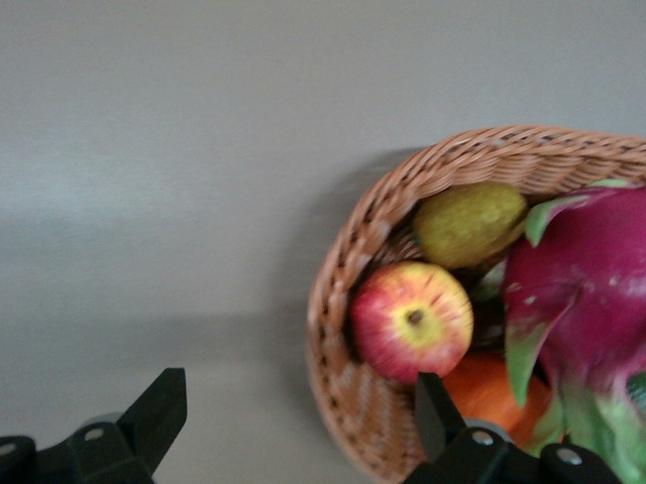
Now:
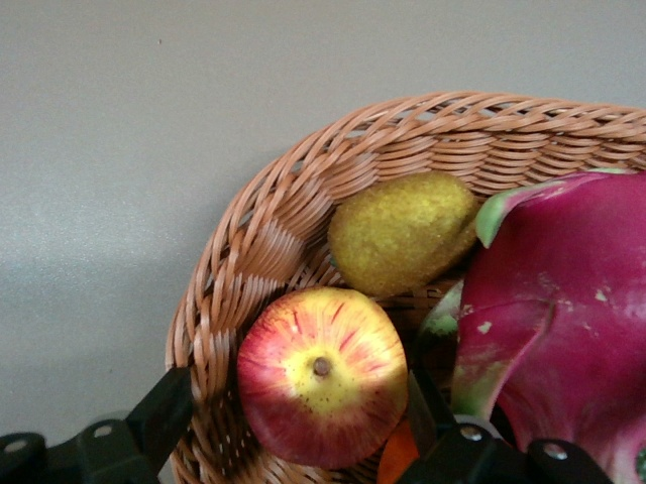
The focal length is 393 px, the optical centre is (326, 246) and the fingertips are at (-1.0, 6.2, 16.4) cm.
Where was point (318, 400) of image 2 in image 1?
[413, 338]
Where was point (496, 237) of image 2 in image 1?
[542, 238]
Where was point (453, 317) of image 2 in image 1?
[495, 288]
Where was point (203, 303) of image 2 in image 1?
[336, 272]
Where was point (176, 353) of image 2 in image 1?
[318, 305]
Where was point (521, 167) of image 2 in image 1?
[558, 177]
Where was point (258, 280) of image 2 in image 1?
[364, 256]
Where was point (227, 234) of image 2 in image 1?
[355, 225]
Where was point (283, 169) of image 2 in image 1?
[394, 181]
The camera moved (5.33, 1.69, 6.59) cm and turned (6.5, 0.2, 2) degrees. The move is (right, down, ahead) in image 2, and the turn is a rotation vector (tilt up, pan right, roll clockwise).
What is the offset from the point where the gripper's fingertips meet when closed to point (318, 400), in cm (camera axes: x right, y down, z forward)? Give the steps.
In image 1: (413, 338)
Lens distortion: small
With the camera's turn undone = (413, 338) rotated by (-6.5, -0.2, -2) degrees = (419, 383)
Shift in x = 419 − 318 = 101 px
Pixels from centre = 419 − 326 = 93 px
Depth = (focal length × move right − pixels from centre × move ahead) / shift = (393 × 5.33 − 93 × 6.59) / 101 = (2094.69 − 612.87) / 101 = 1481.82 / 101 = 14.7 cm
Right of the camera = (x − centre x) × depth / focal length = (318 − 326) × 14.7 / 393 = -0.3 cm
Down from the camera = (y − centre y) × depth / focal length = (400 − 246) × 14.7 / 393 = 5.8 cm
Offset = (right, down, depth) − fingertips = (-0.3, 5.8, 14.7) − (-1.0, 6.2, 16.4) = (0.7, -0.4, -1.7) cm
Between the fingers? yes
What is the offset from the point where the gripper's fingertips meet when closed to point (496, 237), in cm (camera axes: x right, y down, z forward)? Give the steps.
In image 1: (542, 238)
Lens distortion: small
With the camera's turn undone = (542, 238) rotated by (-6.5, -0.2, -2) degrees = (541, 275)
Shift in x = 541 − 496 = 45 px
Pixels from centre = 541 − 326 = 215 px
Depth = (focal length × move right − pixels from centre × move ahead) / shift = (393 × 5.33 − 215 × 6.59) / 45 = (2094.69 − 1416.85) / 45 = 677.84 / 45 = 15.1 cm
Right of the camera = (x − centre x) × depth / focal length = (496 − 326) × 15.1 / 393 = 6.5 cm
Down from the camera = (y − centre y) × depth / focal length = (237 − 246) × 15.1 / 393 = -0.3 cm
Offset = (right, down, depth) − fingertips = (6.5, -0.3, 15.1) − (-1.0, 6.2, 16.4) = (7.5, -6.5, -1.3) cm
Between the fingers? no
